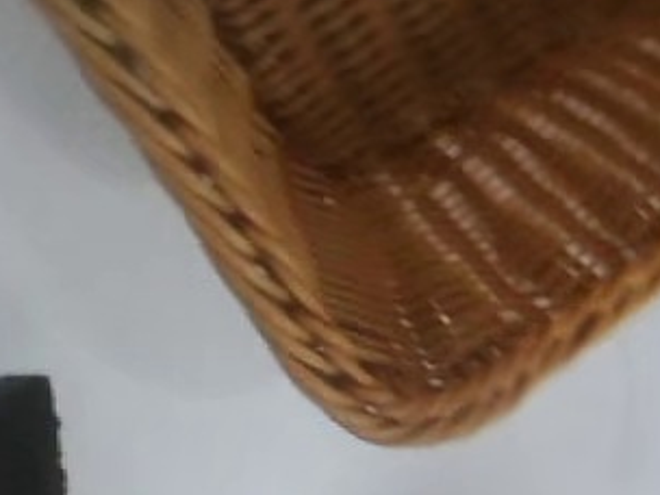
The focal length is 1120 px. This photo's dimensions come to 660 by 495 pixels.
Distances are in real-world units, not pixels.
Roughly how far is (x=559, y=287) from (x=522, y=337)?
0.017 metres

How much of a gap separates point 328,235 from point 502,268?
0.046 m

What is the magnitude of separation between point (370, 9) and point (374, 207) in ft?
0.177

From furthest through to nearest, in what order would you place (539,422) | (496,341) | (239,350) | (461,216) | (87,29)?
1. (539,422)
2. (239,350)
3. (461,216)
4. (496,341)
5. (87,29)

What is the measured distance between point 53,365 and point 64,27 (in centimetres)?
13.7

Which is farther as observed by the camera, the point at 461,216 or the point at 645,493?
the point at 645,493

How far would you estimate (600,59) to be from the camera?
32.6cm

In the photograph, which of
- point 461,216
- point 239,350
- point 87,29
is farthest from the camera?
point 239,350

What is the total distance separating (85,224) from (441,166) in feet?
0.322

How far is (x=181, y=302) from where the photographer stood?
327 mm

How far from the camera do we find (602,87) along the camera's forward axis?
0.317m

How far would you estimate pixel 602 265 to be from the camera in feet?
0.876

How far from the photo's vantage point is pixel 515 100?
32.3cm

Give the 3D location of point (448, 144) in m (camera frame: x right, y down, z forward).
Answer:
(0.034, -0.029, 0.318)

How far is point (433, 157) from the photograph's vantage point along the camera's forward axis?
0.317 m

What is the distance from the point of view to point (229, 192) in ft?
0.729

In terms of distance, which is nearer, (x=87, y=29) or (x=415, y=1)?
(x=87, y=29)

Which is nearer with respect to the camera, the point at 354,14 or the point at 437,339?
the point at 437,339

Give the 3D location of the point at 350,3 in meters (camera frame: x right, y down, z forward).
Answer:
(0.006, -0.066, 0.302)

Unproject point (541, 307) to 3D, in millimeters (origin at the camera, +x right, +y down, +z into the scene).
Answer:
(50, 14, 264)

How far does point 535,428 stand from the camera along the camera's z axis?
0.392 meters

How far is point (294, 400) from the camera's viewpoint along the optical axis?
352 millimetres

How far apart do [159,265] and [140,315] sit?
15 mm
